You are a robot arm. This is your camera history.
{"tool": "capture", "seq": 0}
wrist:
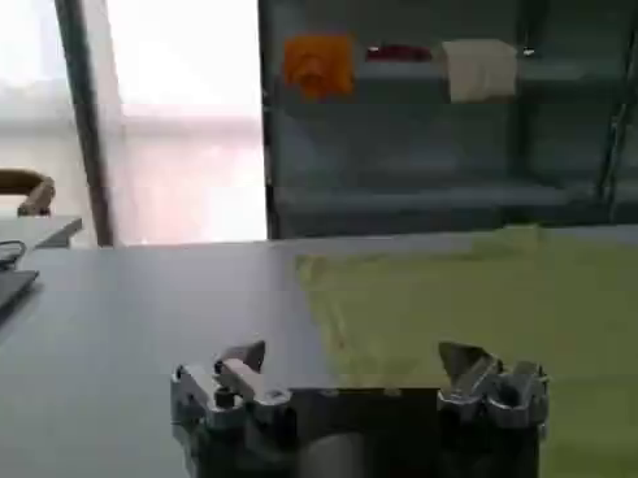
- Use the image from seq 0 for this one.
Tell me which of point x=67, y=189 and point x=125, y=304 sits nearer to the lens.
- Point x=125, y=304.
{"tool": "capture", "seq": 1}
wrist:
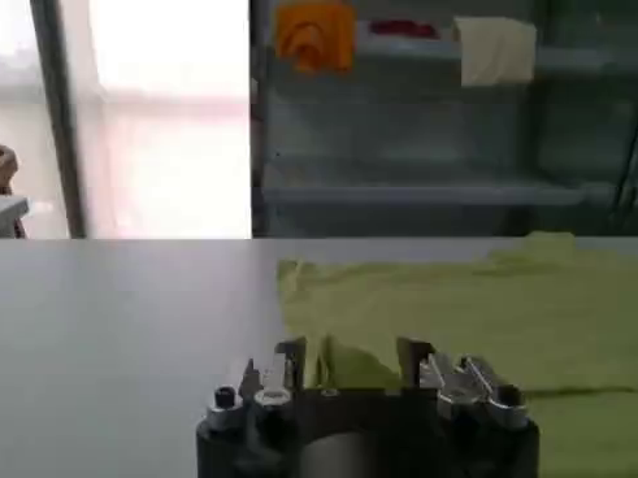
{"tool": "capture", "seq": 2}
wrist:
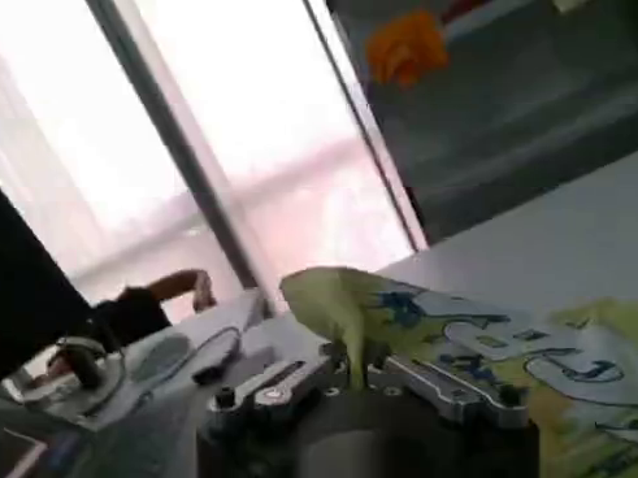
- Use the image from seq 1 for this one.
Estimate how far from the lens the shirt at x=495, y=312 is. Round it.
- Approx. 16 in.
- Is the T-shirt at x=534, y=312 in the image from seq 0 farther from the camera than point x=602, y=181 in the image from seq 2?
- No.
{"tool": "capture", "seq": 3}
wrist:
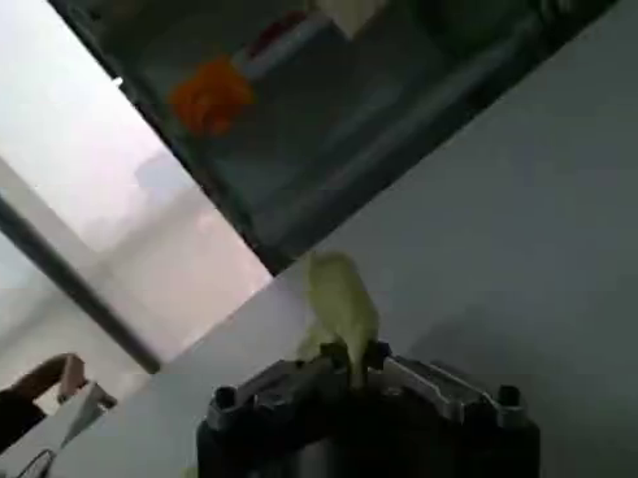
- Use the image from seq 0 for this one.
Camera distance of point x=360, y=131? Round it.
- Approx. 60 in.
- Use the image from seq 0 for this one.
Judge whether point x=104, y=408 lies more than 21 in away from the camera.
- No.
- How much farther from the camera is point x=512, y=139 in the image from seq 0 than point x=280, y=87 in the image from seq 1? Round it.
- 9 in.
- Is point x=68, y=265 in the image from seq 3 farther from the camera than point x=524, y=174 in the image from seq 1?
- Yes.
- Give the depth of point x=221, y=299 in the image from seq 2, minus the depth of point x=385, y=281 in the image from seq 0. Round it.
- 54 in.
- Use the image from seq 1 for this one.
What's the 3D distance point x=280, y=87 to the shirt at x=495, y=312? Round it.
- Approx. 44 in.
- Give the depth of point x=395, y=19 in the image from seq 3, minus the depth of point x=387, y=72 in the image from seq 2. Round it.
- 16 in.
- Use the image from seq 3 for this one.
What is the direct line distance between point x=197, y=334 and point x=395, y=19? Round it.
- Approx. 55 in.
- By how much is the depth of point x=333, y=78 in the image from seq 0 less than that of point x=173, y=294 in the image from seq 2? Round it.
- 24 in.
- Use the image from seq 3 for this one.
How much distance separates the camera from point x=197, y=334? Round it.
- Approx. 69 in.
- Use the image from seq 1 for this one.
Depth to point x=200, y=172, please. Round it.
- Approx. 63 in.
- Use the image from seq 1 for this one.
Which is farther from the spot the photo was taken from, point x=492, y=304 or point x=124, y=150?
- Point x=124, y=150.
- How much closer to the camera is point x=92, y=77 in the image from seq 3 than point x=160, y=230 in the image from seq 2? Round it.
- 14 in.
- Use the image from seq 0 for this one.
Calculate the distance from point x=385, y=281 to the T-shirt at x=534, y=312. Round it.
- Approx. 7 in.
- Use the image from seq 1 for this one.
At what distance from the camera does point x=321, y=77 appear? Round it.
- Approx. 53 in.
